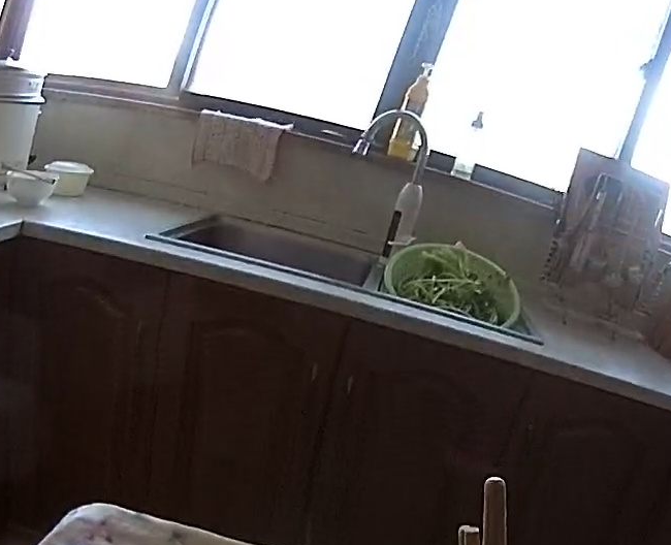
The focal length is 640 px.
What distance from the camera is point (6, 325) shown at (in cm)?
123.6

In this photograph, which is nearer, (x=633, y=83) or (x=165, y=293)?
(x=165, y=293)

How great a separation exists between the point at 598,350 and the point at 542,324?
0.143m

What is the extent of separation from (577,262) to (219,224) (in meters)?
0.869

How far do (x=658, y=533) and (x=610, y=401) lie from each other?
1.009 feet

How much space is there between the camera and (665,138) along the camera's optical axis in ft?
5.651

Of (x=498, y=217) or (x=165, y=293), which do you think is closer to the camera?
(x=165, y=293)

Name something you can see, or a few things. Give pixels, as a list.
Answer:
- sink (269,249)

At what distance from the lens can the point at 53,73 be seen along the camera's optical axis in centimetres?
186.0

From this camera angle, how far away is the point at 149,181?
1.727m

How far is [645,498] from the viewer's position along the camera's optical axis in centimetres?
113.2

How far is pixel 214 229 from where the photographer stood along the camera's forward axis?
152.6 cm

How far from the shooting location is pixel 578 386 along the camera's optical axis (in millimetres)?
1126

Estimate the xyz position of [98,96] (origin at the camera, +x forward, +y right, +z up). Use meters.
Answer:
(1.737, -0.703, 0.539)

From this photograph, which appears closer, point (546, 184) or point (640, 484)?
point (640, 484)

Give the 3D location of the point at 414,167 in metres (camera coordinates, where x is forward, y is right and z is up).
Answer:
(1.579, 0.187, 0.264)

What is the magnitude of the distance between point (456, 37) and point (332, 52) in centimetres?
35.6

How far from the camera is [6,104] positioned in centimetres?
139.4
